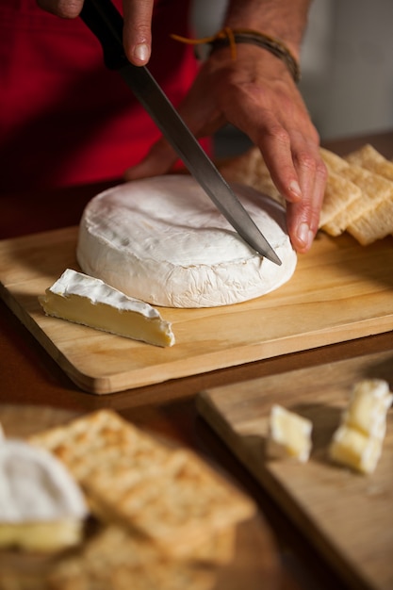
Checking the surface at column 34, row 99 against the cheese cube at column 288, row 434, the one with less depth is the cheese cube at column 288, row 434.
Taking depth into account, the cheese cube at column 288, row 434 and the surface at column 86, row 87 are 0.467 metres apart.
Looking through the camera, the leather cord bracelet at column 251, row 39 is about 0.917 metres away.
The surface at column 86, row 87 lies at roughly 0.982 metres from the camera.
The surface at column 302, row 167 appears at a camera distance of 0.814 metres.
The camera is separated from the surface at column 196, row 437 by 0.644 metres.
